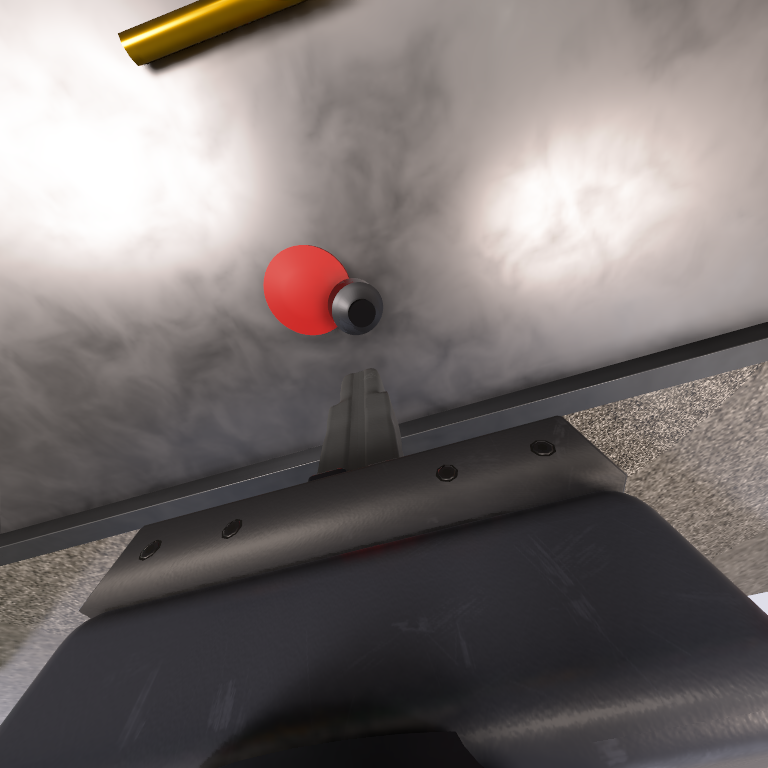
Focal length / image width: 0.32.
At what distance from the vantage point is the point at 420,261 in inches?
10.91

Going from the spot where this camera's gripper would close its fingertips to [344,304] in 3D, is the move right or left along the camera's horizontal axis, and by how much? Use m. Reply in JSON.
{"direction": "left", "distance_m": 0.026}

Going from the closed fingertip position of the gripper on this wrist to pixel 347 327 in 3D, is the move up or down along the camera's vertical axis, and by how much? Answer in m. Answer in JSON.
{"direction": "up", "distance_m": 0.056}

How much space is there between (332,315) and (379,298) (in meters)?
0.049

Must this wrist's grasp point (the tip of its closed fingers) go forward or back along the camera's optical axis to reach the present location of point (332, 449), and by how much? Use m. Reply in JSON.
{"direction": "back", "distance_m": 0.058}

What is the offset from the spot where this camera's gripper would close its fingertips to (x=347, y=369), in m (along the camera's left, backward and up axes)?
(0.032, -0.170, 0.018)

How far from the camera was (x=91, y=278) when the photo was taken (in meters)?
0.264

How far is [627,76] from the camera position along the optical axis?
224 millimetres

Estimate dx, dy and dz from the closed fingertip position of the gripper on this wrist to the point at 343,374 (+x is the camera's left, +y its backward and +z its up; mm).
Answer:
(37, -173, 13)

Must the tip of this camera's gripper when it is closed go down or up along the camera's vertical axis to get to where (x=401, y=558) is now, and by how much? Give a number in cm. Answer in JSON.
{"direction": "down", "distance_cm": 2.8}

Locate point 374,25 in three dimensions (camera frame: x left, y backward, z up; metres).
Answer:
(0.007, -0.201, 0.261)

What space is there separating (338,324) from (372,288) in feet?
0.154

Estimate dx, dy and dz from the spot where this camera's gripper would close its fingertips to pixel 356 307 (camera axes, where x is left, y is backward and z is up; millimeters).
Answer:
(14, -98, 71)

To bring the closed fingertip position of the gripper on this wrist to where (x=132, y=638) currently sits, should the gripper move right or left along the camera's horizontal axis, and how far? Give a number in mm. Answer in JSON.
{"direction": "left", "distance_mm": 32}

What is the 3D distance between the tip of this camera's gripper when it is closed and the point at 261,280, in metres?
0.193

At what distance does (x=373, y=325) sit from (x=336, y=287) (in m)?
0.050

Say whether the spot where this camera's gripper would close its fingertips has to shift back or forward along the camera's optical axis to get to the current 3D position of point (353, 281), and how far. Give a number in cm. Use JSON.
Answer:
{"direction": "forward", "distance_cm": 10.2}

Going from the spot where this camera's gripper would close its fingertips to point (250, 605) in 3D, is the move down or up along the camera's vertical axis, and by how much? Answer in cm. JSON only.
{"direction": "down", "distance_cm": 3.6}

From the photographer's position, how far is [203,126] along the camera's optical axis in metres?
0.220

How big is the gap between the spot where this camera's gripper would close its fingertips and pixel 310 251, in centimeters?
17.1
